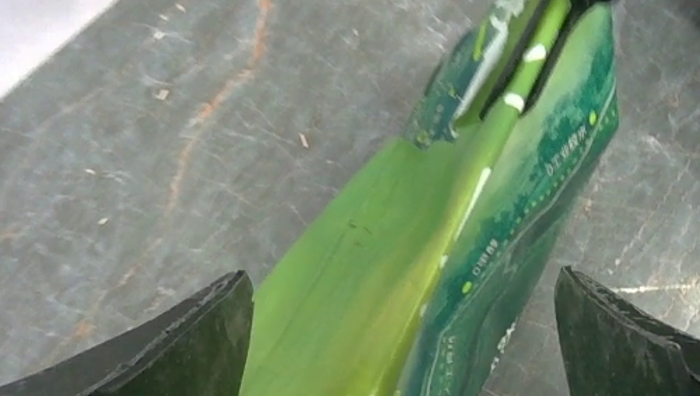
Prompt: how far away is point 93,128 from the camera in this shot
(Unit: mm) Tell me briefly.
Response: The range from the camera to point 93,128 is 435 millimetres.

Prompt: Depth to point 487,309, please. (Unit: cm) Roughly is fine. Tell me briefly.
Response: The range from the camera to point 487,309 is 26 centimetres.

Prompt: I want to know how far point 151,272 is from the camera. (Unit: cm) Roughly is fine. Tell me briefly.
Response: Along the camera's viewing axis, point 151,272 is 40 centimetres out.

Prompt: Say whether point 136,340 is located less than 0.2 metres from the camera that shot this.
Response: yes

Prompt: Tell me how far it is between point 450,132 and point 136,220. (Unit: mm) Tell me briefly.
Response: Point 136,220 lies at a distance from point 450,132 of about 289 millimetres.

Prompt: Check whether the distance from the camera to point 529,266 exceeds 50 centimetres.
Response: no

